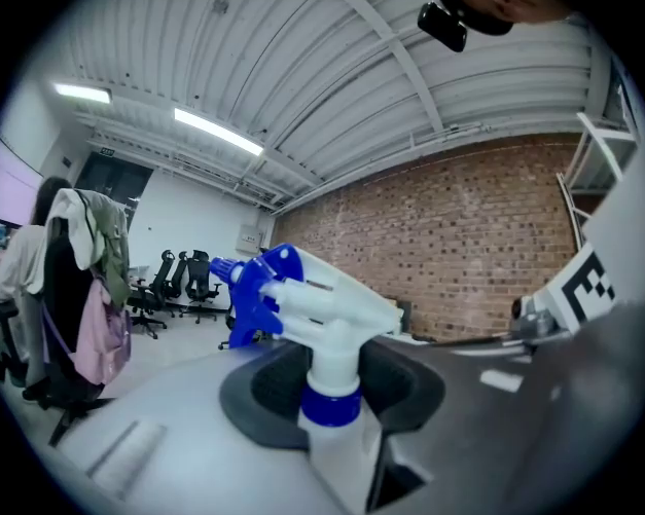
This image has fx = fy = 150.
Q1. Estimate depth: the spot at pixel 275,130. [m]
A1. 1.58 meters

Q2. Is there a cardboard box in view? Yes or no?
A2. No

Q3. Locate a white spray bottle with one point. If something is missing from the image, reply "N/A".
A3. 325,303

